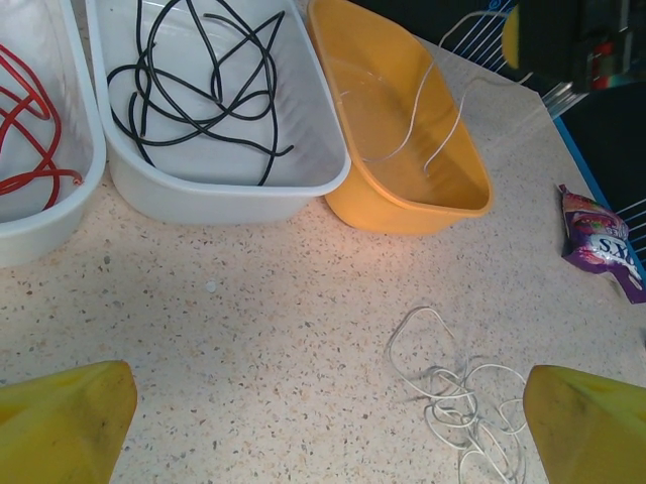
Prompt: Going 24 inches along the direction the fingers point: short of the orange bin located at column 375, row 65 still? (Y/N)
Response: N.

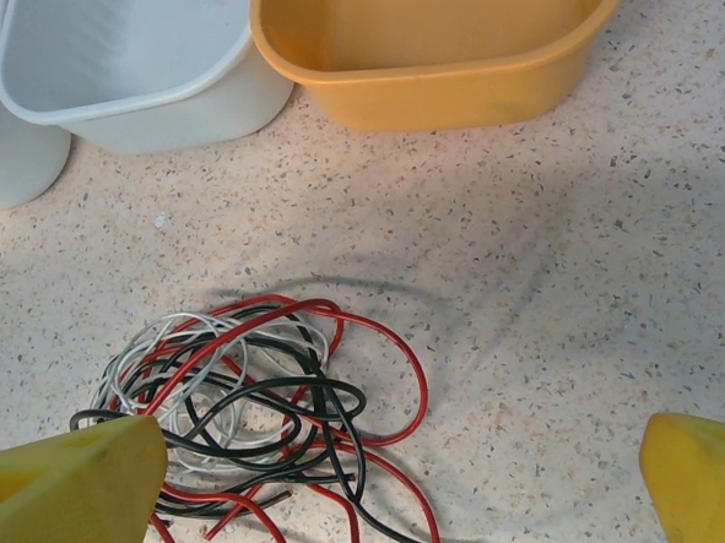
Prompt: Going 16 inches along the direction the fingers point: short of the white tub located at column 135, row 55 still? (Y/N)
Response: N.

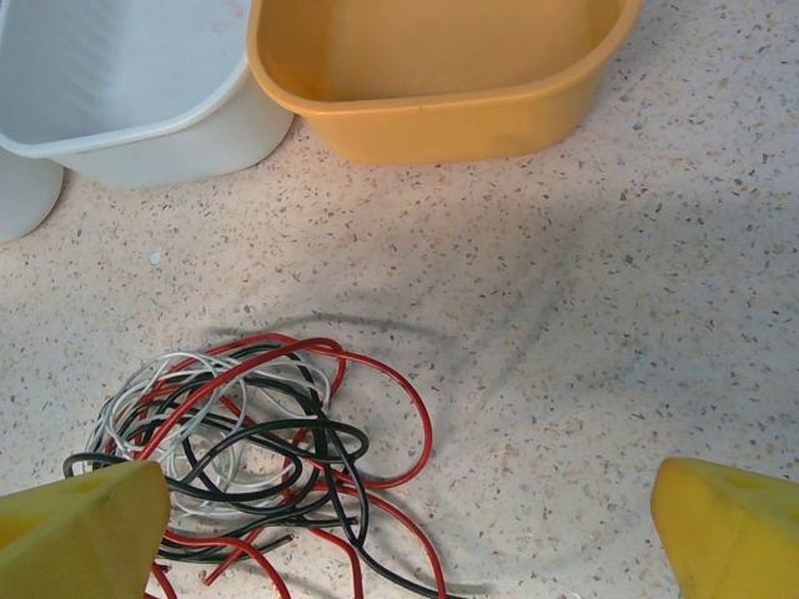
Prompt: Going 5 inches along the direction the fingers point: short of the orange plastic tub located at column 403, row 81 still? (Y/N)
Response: Y.

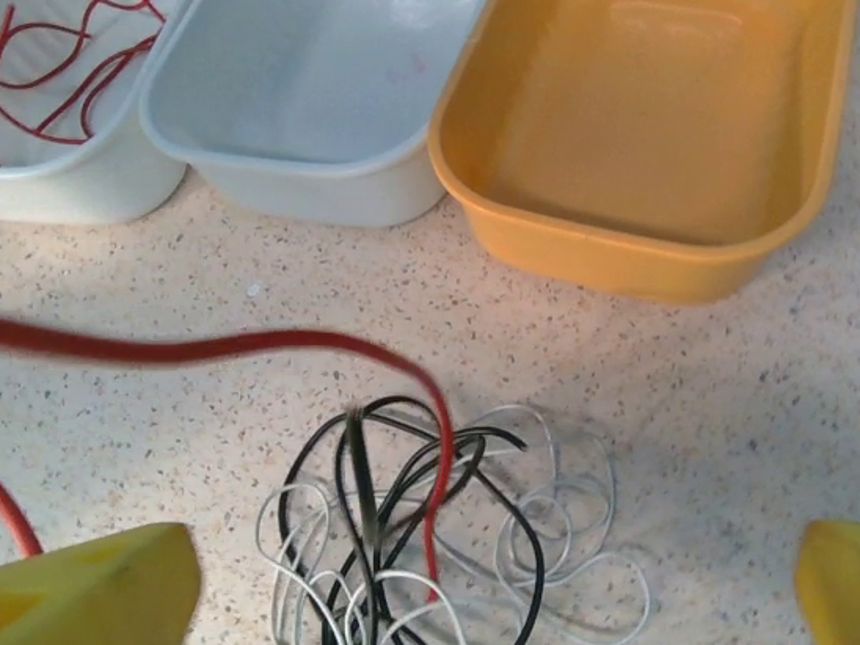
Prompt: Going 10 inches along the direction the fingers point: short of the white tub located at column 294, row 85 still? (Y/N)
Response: Y.

